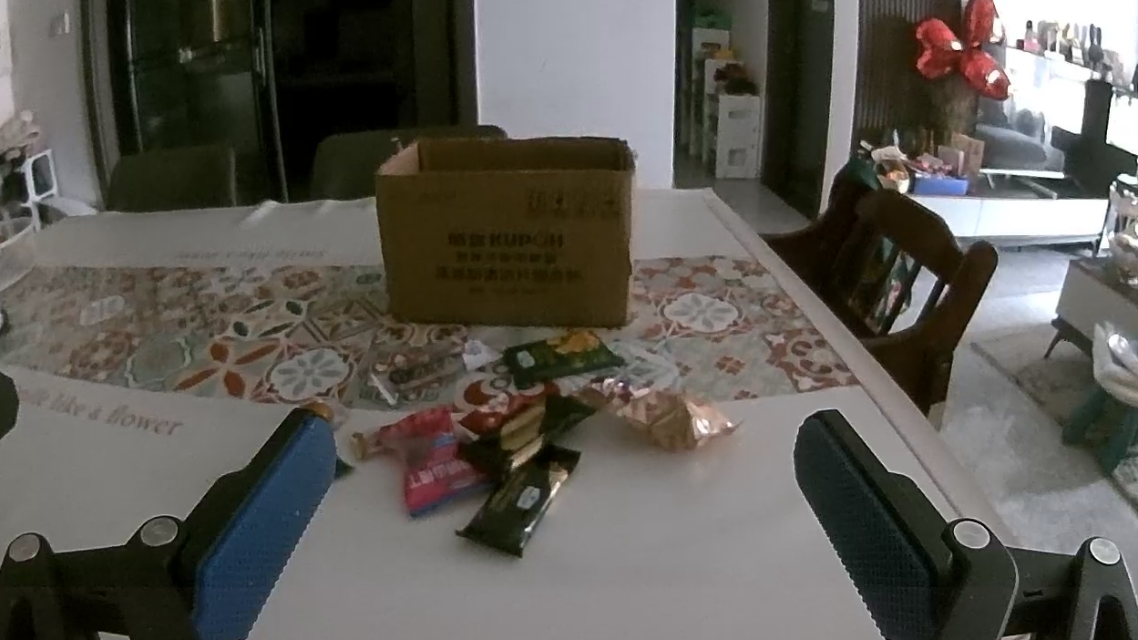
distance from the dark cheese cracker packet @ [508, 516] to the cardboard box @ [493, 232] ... 25.4 centimetres
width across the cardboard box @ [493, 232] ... 22.5 centimetres
